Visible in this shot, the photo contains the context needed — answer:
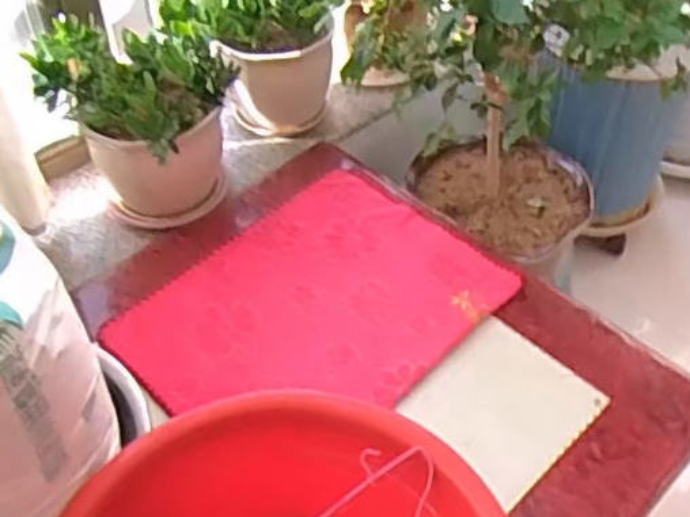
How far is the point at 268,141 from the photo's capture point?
55.33 inches

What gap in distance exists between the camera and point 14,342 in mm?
644

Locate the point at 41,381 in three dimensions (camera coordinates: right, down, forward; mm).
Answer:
(-251, 102, 689)

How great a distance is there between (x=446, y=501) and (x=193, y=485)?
0.848ft

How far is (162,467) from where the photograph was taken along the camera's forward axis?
0.83 metres

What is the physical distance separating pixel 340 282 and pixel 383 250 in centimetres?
8.4

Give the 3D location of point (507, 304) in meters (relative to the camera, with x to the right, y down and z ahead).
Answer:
(0.226, 0.064, 1.135)

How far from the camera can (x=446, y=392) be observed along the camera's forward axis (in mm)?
1046

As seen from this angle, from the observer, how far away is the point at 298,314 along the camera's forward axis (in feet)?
3.71

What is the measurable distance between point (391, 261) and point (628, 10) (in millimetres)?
463

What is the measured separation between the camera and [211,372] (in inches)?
41.83

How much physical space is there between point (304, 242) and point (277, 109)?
0.28 m

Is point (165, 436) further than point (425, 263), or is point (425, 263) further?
point (425, 263)

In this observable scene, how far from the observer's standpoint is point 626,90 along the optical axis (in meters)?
1.53

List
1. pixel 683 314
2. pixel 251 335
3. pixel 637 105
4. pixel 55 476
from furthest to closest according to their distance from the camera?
pixel 683 314 > pixel 637 105 > pixel 251 335 > pixel 55 476

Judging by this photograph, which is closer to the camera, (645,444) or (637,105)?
(645,444)

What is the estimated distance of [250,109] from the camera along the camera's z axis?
4.510 feet

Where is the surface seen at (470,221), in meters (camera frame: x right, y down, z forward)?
(0.217, -0.063, 1.408)

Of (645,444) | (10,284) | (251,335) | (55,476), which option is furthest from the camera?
(251,335)

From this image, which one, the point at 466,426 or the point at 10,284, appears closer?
the point at 10,284

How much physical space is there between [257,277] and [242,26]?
39.6 centimetres

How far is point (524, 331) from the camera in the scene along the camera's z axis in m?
1.11

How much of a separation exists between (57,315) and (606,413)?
67.3cm
